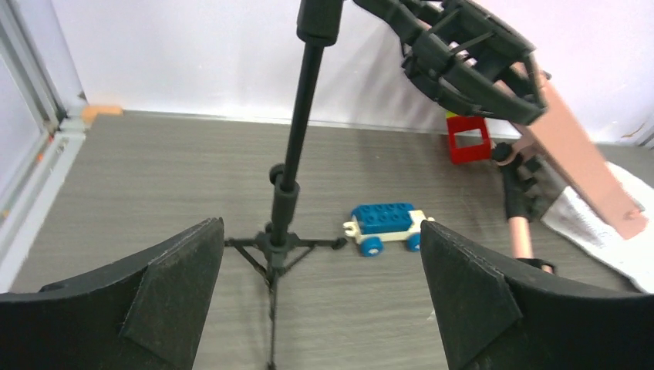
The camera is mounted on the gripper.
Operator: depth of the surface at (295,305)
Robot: About 35.2cm
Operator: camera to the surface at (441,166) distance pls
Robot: About 55.9cm
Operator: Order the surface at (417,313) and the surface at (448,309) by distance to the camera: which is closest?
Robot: The surface at (448,309)
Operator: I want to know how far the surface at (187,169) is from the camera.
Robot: About 44.8cm
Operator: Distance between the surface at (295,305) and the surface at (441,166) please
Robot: About 34.5cm
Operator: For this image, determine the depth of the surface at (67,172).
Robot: About 41.1cm
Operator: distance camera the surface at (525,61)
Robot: About 16.9cm
